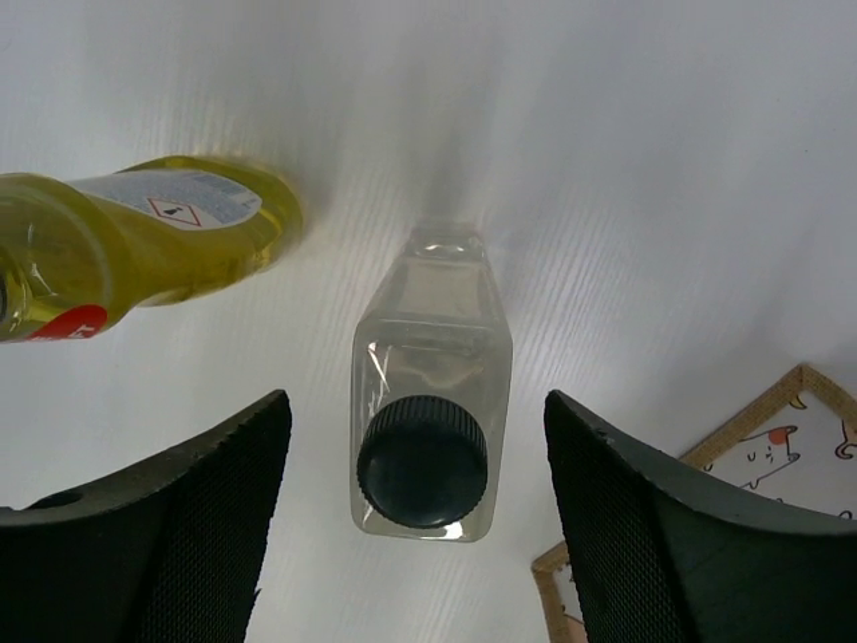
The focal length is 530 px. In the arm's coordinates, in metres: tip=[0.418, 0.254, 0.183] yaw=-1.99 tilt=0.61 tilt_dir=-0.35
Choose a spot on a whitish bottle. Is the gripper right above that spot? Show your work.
Whitish bottle: at (431, 323)
Spot straight below the gripper: (415, 397)
Offset right in the picture ≈ 0.005 m
Offset up in the picture ≈ 0.021 m
Picture right, in the arm's axes = (cos(yaw), sin(yaw)) = (cos(-1.99), sin(-1.99)) = (-0.407, -0.913)
Picture up, in the arm's axes = (-sin(yaw), cos(yaw)) = (0.913, -0.407)
Move = offset right × picture right + offset up × picture up = 0.005 × (-0.407, -0.913) + 0.021 × (0.913, -0.407) = (0.017, -0.013) m
Goal = tip + move = (0.418, 0.254) + (0.017, -0.013) = (0.435, 0.241) m
Length of the move = √(0.017² + (-0.013)²) = 0.021 m
Lined up (within 0.02 m)? 0.021 ≥ 0.02, so no
